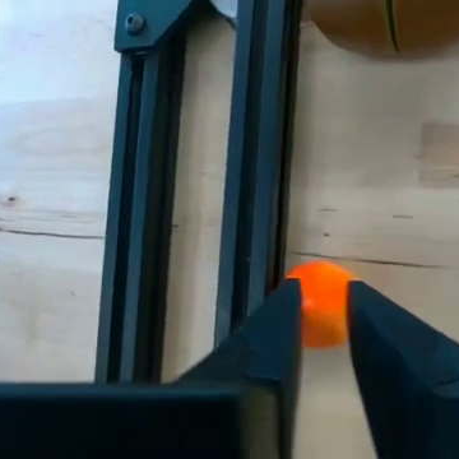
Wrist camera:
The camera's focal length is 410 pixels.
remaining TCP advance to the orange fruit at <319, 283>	2.5 cm
